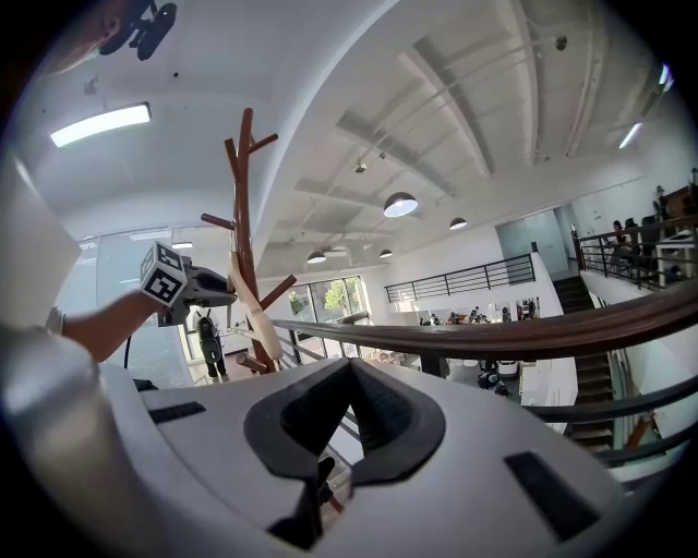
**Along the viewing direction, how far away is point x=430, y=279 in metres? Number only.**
5.97

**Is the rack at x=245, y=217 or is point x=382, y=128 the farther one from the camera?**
point x=382, y=128

